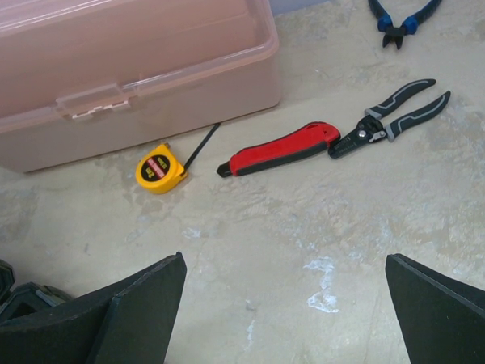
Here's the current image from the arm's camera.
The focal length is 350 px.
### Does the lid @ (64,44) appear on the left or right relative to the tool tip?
Left

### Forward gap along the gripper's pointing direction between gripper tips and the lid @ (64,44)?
Approx. 25.7 centimetres

